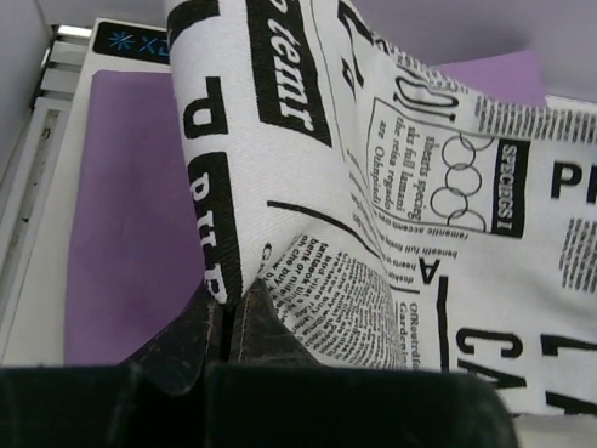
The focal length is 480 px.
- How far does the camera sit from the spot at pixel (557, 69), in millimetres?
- 454 millimetres
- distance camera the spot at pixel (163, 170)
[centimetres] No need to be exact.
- 32 centimetres
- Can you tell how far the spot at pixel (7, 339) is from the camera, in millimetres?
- 271 millimetres
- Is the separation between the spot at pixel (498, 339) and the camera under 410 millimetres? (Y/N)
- Y
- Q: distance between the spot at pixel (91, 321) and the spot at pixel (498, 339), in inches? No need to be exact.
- 9 inches
